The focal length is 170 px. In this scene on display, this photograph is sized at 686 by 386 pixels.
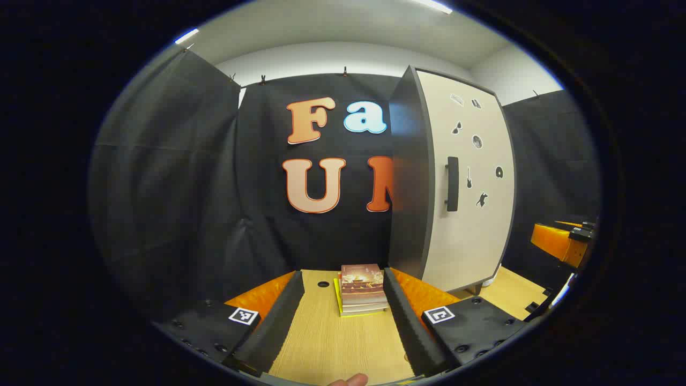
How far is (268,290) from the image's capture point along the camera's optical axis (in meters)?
0.101

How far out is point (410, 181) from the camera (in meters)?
0.538

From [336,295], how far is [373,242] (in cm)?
40.7

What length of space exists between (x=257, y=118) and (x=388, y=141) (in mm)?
802

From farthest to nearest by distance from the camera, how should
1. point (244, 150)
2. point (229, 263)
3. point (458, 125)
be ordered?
point (244, 150) → point (229, 263) → point (458, 125)

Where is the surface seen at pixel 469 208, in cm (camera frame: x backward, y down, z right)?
(-38.7, 4.3, 36.2)

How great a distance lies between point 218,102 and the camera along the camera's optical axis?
0.638 m

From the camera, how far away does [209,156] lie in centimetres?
63.8

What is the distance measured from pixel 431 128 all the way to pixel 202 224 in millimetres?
958

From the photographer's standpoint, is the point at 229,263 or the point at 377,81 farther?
the point at 377,81

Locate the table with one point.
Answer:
(332,343)

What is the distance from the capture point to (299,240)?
3.057 feet

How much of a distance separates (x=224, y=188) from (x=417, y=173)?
86.6 centimetres

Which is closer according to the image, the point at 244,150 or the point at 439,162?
the point at 439,162

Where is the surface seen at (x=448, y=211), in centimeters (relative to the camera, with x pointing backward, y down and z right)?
(-38.9, 4.9, 28.3)

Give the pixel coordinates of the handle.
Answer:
(453, 184)

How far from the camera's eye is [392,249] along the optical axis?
0.719 meters

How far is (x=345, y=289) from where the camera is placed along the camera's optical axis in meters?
0.544

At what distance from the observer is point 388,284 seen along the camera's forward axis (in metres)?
0.124
